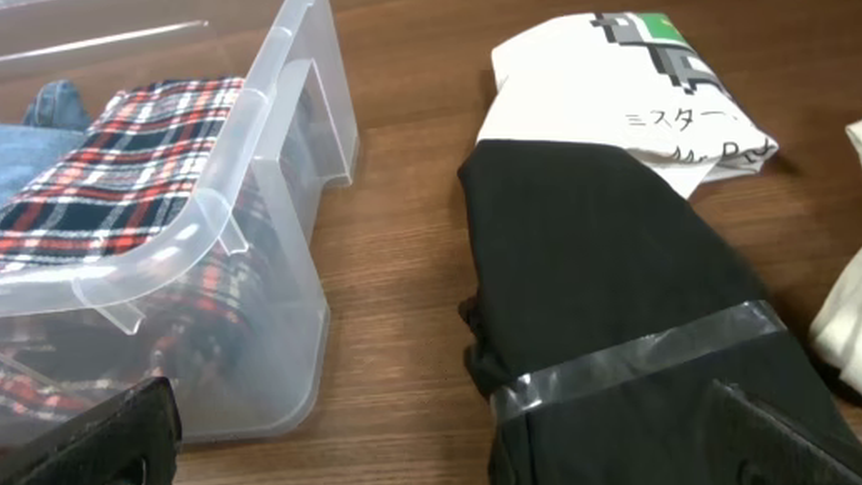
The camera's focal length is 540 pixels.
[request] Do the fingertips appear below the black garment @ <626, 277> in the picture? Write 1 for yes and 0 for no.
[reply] 1
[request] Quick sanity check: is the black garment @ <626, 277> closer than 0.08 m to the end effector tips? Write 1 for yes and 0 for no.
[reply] 0
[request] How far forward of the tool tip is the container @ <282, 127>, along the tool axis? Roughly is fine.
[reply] about 0.15 m
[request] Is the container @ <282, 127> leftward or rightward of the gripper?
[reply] left
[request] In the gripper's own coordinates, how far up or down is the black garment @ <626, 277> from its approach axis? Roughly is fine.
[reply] down by 0.04 m
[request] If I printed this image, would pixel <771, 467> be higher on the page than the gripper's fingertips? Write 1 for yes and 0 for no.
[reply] 0
